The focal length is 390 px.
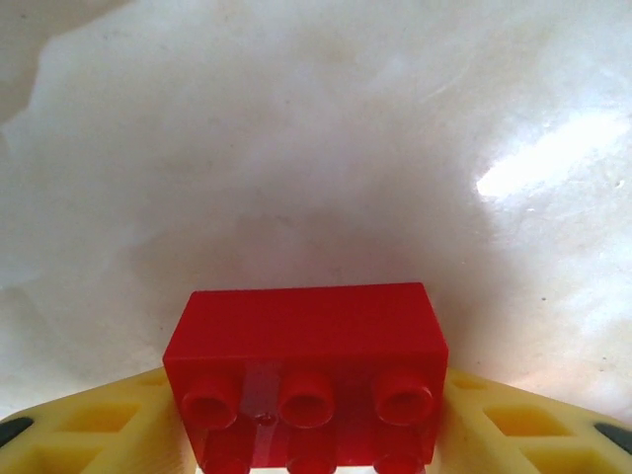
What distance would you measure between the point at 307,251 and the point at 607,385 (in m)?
0.082

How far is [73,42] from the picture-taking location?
0.059 m

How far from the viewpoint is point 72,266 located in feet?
0.258

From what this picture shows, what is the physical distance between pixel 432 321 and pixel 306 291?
2.5cm

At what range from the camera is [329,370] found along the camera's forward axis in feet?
0.218

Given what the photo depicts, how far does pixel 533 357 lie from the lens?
0.292 feet

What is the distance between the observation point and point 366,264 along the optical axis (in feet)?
0.254

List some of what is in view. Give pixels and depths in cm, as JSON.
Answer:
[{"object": "red lego", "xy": [306, 336], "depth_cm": 6.8}]

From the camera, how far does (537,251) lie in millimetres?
75

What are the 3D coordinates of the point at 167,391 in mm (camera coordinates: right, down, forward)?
(-27, 29, 74)

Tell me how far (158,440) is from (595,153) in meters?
0.089

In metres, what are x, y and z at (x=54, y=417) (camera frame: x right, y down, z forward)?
(-0.043, 0.030, 0.065)

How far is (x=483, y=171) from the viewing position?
68 millimetres

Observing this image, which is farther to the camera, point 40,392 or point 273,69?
point 40,392

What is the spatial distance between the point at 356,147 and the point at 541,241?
4.1 centimetres

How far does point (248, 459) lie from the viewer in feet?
0.246
